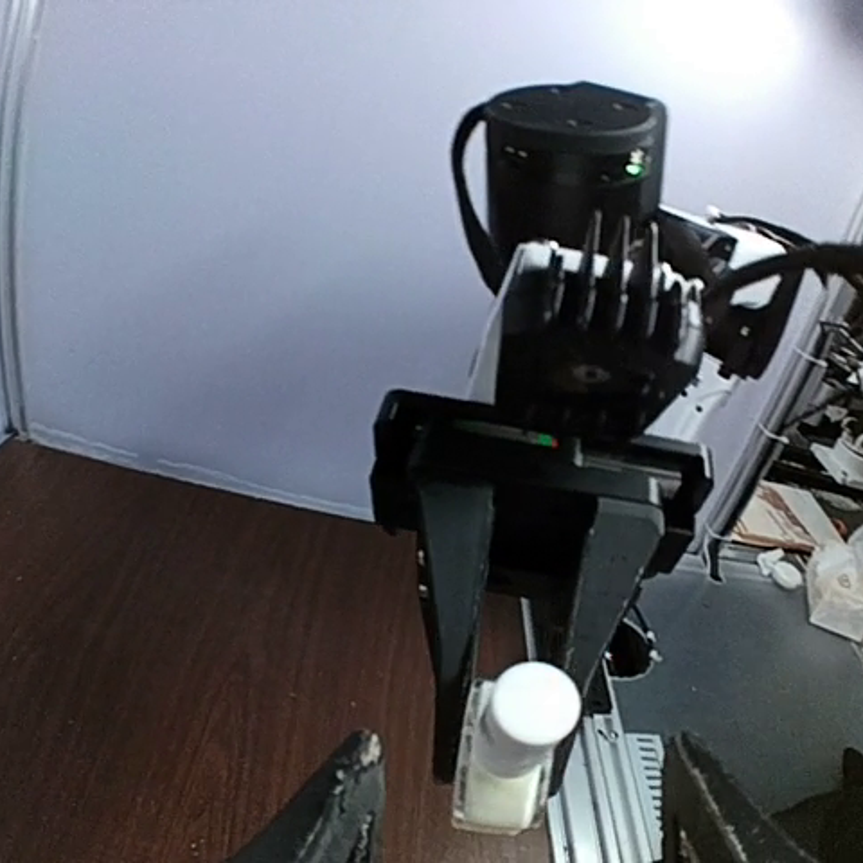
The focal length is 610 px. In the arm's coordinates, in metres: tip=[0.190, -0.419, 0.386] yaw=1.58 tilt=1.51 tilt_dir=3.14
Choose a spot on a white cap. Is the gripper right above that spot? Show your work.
White cap: pixel (531, 714)
Spot straight below the gripper: (524, 762)
Gap right in the picture ~ -0.001 m
Gap up in the picture ~ 0.006 m
Picture right, in the arm's axes = (cos(yaw), sin(yaw)) = (cos(1.58), sin(1.58)) = (-0.009, 1.000)
Picture up, in the arm's axes = (-sin(yaw), cos(yaw)) = (-1.000, -0.009)
Move = gap right * picture right + gap up * picture up = -0.001 * (-0.009, 1.000) + 0.006 * (-1.000, -0.009) = (-0.006, -0.001) m
Goal = tip + move = (0.190, -0.419) + (-0.006, -0.001) = (0.184, -0.420) m
Length of the move = sqrt((-0.006)**2 + (-0.001)**2) = 0.006 m
Lined up (within 0.02 m)? 0.006 < 0.02, so yes
